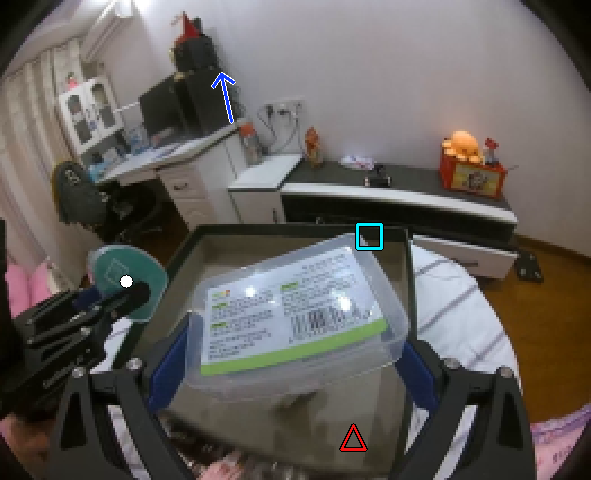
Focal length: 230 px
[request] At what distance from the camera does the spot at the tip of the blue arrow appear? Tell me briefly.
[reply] Depth: 93.3 centimeters.
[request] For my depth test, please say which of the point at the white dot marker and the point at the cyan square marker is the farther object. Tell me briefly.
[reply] The point at the cyan square marker, by depth.
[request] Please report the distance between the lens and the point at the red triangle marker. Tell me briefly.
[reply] 13.9 centimeters, roughly.
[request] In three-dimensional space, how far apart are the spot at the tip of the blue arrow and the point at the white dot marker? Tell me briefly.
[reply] ~131.8 centimeters
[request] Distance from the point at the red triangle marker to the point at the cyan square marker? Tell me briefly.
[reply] Estimated: 20.7 centimeters.
